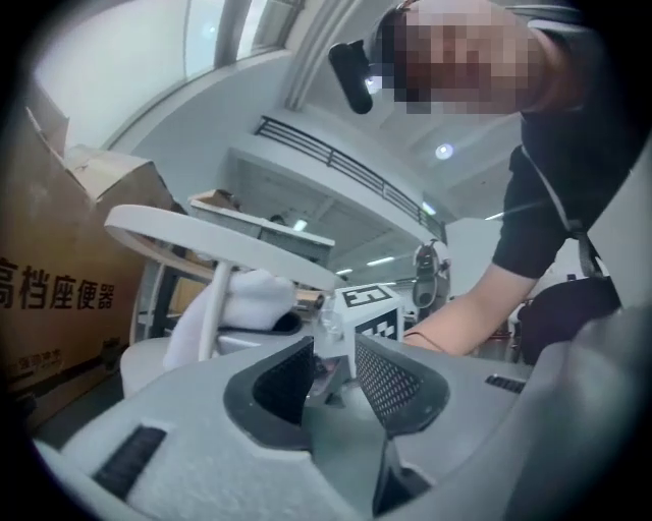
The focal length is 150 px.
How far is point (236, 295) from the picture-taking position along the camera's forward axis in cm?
12.8

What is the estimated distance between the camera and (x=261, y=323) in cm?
13.7

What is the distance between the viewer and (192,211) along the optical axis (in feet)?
2.094

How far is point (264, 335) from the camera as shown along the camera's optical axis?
0.452ft

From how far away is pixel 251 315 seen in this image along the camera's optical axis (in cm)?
13.1

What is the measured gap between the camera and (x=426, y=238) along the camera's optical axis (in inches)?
134.48

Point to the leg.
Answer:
(216,301)

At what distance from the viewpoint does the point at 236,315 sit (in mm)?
126

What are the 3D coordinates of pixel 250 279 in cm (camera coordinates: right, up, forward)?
(-7.1, -1.8, 12.8)

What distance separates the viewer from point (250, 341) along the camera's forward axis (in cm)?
12.3

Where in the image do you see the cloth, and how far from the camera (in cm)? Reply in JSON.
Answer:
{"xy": [256, 300], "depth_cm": 13.3}
